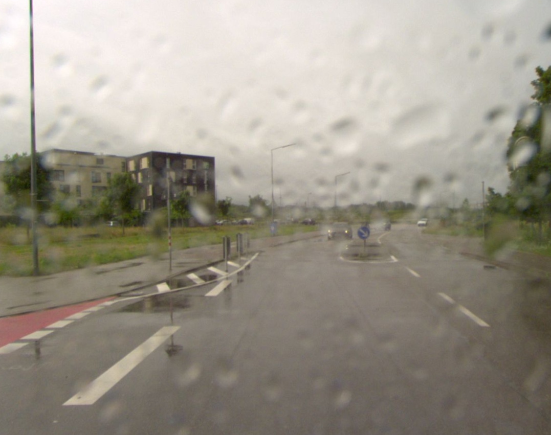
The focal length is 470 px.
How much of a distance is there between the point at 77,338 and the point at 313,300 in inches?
178

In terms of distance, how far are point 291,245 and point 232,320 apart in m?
23.1

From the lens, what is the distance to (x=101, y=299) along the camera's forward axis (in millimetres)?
10772

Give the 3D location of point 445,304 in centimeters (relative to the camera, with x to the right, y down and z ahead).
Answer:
(331, 168, 869)

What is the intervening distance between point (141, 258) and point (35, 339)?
1357 centimetres

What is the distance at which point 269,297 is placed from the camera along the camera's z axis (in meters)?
10.3

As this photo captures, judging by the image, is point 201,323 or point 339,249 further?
point 339,249

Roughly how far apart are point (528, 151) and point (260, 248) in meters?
15.2

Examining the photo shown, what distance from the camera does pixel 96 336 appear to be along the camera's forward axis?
23.6ft

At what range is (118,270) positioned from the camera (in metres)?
16.3

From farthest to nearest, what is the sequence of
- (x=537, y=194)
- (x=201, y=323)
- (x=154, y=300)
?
1. (x=537, y=194)
2. (x=154, y=300)
3. (x=201, y=323)

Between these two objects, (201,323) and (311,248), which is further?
(311,248)

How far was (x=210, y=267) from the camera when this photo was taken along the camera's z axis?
1729cm

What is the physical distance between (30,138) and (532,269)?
15.4 metres

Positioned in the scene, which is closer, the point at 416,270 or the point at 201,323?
the point at 201,323

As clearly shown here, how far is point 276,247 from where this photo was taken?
94.5 feet

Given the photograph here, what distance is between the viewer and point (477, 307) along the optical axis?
842cm

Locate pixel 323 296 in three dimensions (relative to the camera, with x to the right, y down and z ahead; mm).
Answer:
(1100, 1735, 10112)

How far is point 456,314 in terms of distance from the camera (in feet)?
25.6

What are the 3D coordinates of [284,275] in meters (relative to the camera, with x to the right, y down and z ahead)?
(0.35, 1.83, 14.47)

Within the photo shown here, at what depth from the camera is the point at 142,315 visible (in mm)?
8734

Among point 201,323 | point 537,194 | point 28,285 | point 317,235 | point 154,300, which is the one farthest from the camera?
point 317,235

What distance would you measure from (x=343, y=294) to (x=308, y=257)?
31.0 feet
